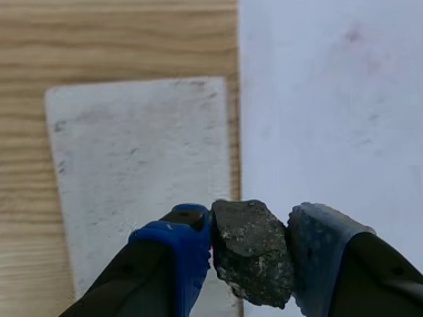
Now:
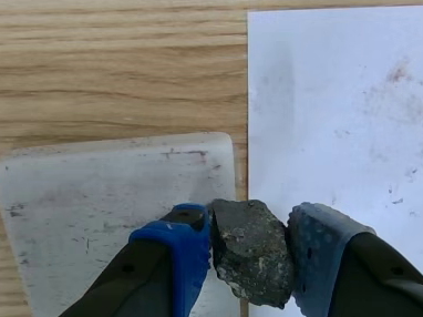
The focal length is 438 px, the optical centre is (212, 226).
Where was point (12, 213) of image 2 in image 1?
[56, 130]
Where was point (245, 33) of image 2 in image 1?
[235, 2]
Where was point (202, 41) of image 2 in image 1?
[203, 7]
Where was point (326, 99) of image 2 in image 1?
[299, 53]
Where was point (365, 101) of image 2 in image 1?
[331, 56]
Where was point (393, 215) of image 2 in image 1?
[360, 154]
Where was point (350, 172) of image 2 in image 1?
[322, 115]
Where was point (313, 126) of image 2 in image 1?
[290, 76]
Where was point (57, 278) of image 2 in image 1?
[86, 187]
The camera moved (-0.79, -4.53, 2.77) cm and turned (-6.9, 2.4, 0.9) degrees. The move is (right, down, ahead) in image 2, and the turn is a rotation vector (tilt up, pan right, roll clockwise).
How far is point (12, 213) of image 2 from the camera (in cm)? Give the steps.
Same point in image 1: (56, 130)
Lens distortion: small
With the camera's turn undone = (56, 130) rotated by (6.9, -2.4, -0.9) degrees = (27, 74)
Disparity in y = 74 - 213 = -139 px
Pixels from centre = 74 - 226 = -152 px
Depth = (focal length · move down - pixels from centre · move ahead) / disparity = (438 · (-4.53) - (-152) · 2.77) / (-139) = (-1984.14 - (-421.04)) / (-139) = -1563.1 / (-139) = 11.2 cm
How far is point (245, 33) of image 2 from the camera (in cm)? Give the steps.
Same point in image 1: (235, 2)
Lens distortion: small
With the camera's turn undone = (235, 2) rotated by (6.9, -2.4, -0.9) degrees = (213, -69)
Disparity in y = -69 - 33 = -102 px
Pixels from centre = -69 - 226 = -295 px
Depth = (focal length · move down - pixels from centre · move ahead) / disparity = (438 · (-4.53) - (-295) · 2.77) / (-102) = (-1984.14 - (-817.15)) / (-102) = -1166.99 / (-102) = 11.4 cm
